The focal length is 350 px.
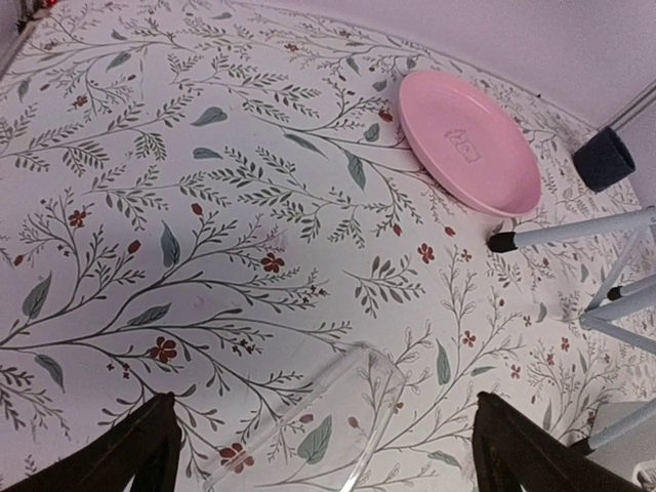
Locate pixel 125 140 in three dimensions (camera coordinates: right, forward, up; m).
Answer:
(-0.152, 0.229, 0.076)

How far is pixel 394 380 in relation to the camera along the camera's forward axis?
224mm

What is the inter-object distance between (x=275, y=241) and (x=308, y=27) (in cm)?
28.9

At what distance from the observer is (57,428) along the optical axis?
0.458 ft

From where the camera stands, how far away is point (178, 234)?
8.52 inches

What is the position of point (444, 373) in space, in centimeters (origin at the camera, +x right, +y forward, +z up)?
(8.9, 23.9, -9.9)

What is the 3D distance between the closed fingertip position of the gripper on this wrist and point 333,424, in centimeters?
12.2

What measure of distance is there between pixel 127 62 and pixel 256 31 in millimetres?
147

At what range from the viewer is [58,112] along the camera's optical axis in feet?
0.713

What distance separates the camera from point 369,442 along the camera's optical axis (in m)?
0.200

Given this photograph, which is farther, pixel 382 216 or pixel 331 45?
pixel 331 45

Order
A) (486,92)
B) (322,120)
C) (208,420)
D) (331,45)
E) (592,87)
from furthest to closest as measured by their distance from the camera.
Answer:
(592,87), (486,92), (331,45), (322,120), (208,420)

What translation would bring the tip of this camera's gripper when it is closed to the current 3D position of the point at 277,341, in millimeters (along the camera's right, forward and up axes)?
(-30, 116, -11)

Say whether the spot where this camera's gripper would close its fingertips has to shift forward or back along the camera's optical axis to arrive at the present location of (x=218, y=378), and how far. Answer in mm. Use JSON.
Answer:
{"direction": "forward", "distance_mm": 95}

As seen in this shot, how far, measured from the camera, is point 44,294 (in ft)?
0.549

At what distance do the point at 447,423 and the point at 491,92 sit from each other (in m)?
0.462

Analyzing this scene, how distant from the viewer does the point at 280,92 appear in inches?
11.86

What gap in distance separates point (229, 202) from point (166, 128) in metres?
0.084

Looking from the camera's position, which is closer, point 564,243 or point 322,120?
point 322,120

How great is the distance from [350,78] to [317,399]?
0.310 m

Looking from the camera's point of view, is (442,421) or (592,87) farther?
(592,87)

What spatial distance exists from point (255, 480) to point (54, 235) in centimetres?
20.0

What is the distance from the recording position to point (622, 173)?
40.8 centimetres

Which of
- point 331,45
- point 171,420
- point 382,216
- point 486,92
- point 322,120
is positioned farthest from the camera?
point 486,92

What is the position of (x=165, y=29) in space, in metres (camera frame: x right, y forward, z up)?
(-0.167, 0.293, 0.222)

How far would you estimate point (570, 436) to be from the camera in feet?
0.833

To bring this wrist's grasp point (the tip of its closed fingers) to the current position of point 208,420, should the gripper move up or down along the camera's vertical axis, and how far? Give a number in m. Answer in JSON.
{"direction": "down", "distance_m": 0.051}
